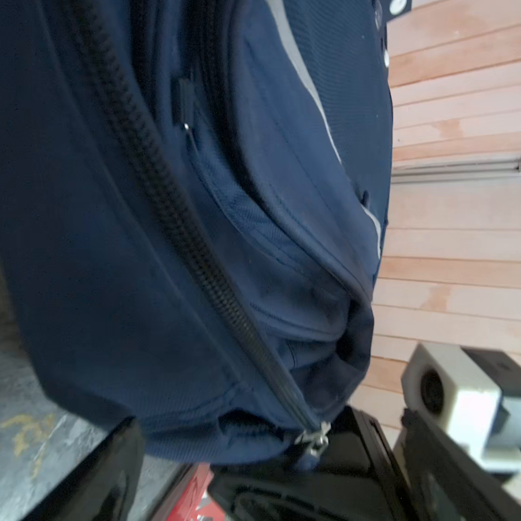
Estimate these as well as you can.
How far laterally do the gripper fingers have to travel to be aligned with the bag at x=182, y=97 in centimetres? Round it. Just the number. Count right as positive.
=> -2
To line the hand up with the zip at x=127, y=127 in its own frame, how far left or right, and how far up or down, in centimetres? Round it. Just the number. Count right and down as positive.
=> (-3, -8)
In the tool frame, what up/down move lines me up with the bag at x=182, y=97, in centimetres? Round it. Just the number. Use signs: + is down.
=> -9
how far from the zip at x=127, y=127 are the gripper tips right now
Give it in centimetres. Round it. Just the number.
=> 9
